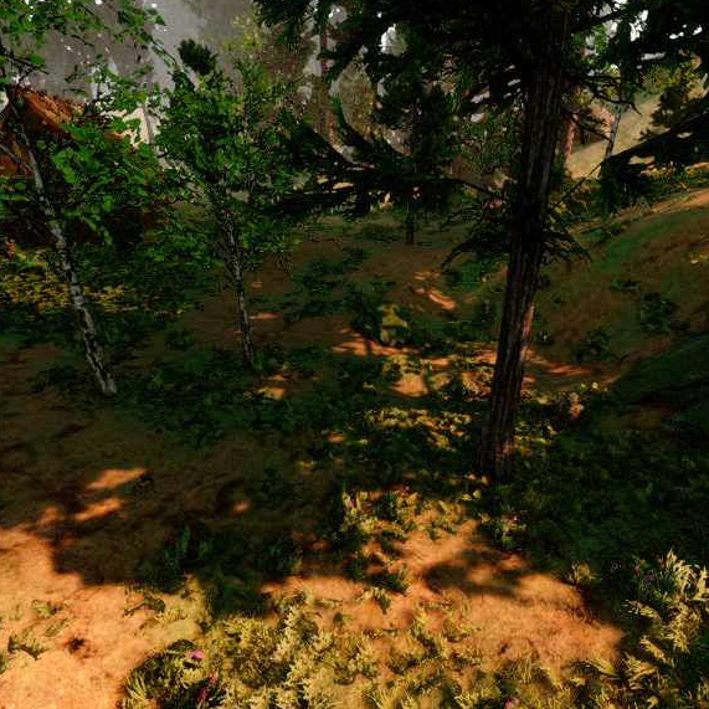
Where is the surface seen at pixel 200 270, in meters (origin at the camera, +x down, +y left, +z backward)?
(-3.71, 6.76, -17.77)

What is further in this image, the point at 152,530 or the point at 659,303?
the point at 659,303

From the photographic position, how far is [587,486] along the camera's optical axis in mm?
6239

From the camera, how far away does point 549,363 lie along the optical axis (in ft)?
35.5

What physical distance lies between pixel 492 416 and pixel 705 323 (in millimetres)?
6053

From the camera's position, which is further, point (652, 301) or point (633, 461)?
point (652, 301)

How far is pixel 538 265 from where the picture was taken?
4337mm

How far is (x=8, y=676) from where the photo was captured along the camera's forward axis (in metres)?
3.73

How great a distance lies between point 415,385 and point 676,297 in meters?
6.67

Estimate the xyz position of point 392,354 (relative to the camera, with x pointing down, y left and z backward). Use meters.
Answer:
(0.01, -1.12, -11.24)

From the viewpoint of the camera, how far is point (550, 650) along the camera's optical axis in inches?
153

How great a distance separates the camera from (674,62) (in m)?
4.39

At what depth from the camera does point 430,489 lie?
21.7 ft

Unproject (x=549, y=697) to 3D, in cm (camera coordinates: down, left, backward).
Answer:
(310, -177, -350)

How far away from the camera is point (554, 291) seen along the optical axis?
12.7 metres

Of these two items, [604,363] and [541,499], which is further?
[604,363]

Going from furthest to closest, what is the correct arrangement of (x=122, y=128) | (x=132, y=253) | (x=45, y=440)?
(x=132, y=253)
(x=45, y=440)
(x=122, y=128)

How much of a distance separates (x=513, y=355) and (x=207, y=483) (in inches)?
210

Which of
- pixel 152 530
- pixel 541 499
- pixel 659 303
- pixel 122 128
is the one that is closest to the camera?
pixel 152 530

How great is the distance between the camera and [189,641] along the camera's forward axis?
407 cm

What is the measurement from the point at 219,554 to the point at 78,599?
5.08 ft

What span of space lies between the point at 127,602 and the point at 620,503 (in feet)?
21.7

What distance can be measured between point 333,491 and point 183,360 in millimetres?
6551
